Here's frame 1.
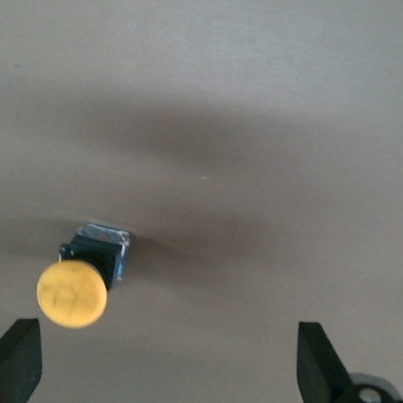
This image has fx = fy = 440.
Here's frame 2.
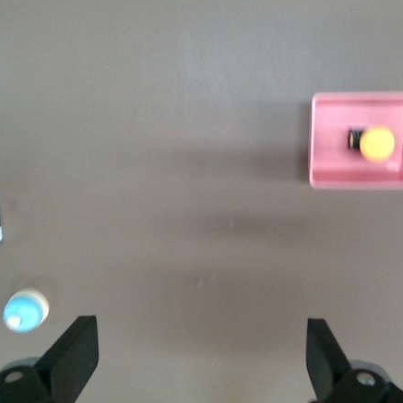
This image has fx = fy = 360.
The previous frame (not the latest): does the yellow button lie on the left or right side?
Left
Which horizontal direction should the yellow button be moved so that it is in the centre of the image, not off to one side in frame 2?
Left
